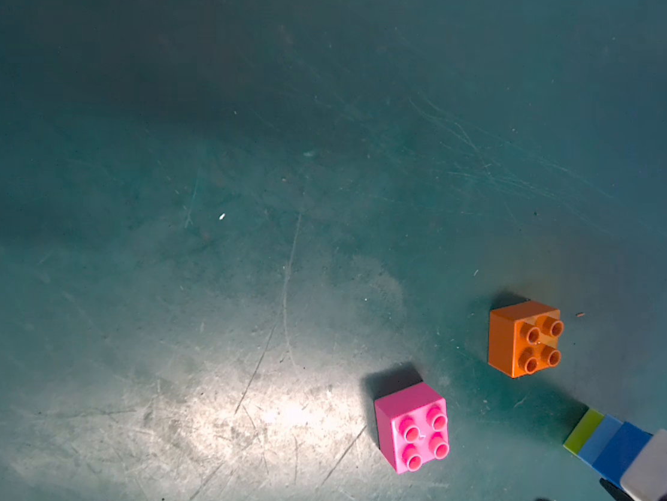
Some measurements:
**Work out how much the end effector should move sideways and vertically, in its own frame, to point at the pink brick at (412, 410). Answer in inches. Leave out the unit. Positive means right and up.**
(+1.7, -2.4)

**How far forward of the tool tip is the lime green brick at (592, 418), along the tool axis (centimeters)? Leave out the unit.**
13.2

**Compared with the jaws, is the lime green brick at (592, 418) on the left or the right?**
right

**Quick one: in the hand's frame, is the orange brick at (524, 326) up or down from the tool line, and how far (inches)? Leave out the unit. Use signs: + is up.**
-1.3

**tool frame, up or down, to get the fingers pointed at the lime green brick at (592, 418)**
down

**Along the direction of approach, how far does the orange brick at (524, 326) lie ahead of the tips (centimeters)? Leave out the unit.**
11.3

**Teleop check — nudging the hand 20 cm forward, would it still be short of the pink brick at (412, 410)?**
no

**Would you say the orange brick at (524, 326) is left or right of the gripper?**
right

